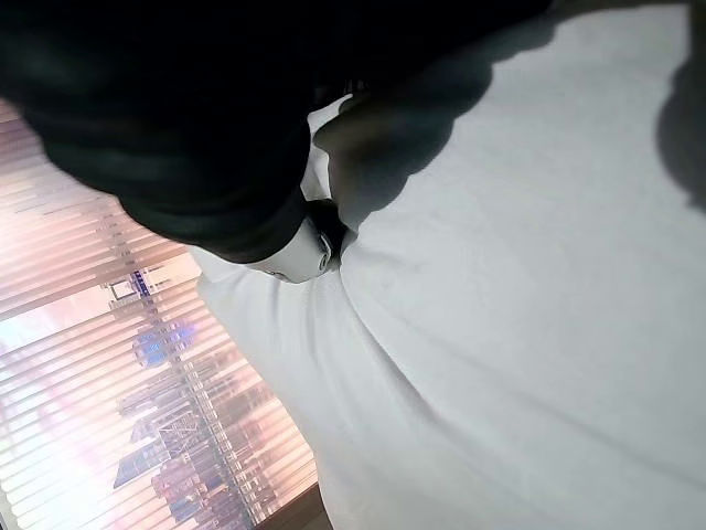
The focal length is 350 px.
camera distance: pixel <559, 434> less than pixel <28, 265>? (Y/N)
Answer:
Y.
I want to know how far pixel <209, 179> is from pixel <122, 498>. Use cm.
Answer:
110.9 cm.
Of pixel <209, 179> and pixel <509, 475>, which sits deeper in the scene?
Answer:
Pixel <509, 475>.
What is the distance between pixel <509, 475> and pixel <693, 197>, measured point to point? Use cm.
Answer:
7.6 cm.
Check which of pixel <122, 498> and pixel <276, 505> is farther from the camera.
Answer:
Pixel <276, 505>.
